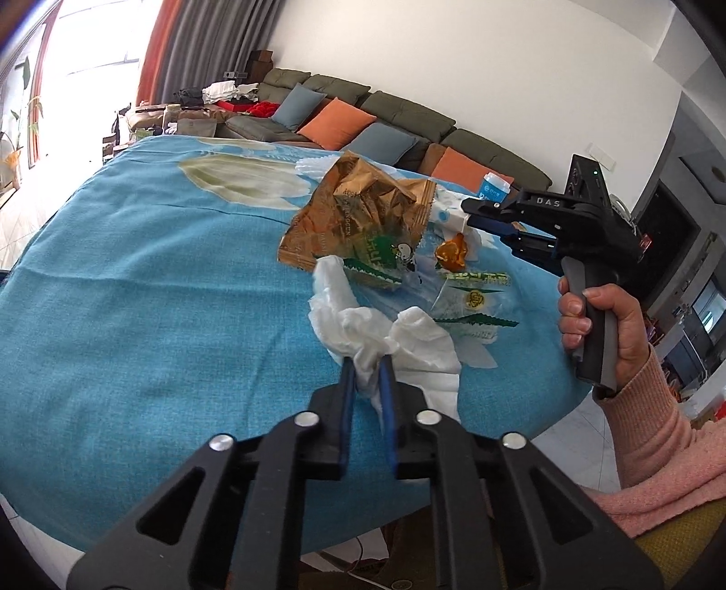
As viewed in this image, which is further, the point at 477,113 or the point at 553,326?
the point at 477,113

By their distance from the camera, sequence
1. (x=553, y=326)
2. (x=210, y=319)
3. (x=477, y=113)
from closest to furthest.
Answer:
(x=210, y=319)
(x=553, y=326)
(x=477, y=113)

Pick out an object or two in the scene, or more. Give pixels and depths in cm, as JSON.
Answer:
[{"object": "crumpled white tissue", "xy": [386, 338], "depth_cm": 12.5}, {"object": "blue flowered tablecloth", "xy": [136, 291], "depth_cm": 11.6}, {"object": "gold snack wrapper", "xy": [359, 218], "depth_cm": 18.9}]

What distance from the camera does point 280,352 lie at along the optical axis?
13.3 cm

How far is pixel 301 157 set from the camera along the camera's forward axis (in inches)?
14.48

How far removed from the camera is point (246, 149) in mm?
327

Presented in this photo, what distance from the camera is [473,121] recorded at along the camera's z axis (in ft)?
5.022

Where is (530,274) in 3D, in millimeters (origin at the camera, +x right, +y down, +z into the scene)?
(234, -26, 350)

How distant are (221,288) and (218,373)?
0.055 m

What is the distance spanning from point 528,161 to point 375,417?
6.205 feet

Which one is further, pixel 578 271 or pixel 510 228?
pixel 510 228

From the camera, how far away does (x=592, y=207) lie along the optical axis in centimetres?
16.7

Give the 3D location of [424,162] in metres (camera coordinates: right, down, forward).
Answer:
(0.354, -0.800, 1.555)

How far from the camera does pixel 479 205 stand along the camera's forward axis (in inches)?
10.07

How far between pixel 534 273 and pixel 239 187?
0.399 m

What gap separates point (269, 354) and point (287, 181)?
0.223 m

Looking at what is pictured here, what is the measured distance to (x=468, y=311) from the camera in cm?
17.9

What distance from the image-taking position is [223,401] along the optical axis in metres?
0.101
